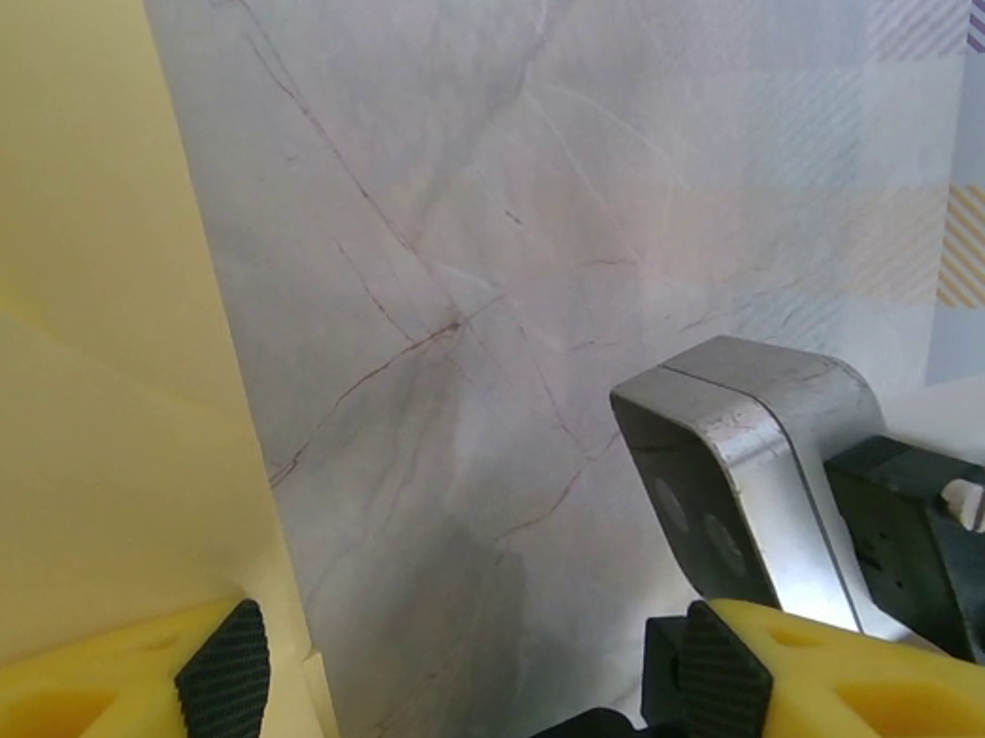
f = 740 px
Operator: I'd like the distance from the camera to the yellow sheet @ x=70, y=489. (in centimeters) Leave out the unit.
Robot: 7.9
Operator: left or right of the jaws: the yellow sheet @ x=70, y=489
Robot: left
